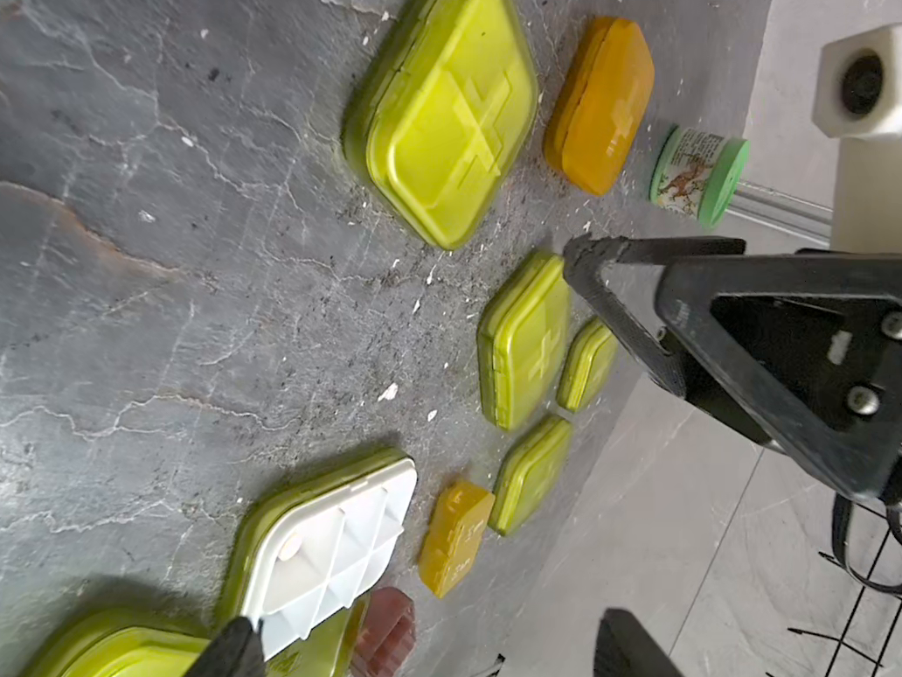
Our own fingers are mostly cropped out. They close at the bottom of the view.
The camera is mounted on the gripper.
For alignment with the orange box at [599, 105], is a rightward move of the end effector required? yes
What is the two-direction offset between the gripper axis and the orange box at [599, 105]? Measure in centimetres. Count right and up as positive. 7.9, 4.9
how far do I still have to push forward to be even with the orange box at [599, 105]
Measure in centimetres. 22.2
